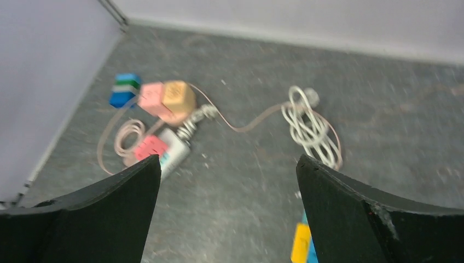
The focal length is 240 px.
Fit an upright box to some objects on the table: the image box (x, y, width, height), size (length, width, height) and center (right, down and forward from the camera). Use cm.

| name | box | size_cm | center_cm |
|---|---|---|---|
| pink block | [138, 82, 33, 34] | [6.3, 6.2, 9.0] | [-18.3, -7.1, 60.6] |
| orange wooden block | [158, 110, 35, 17] | [8.7, 2.9, 3.1] | [-14.1, -2.8, 60.8] |

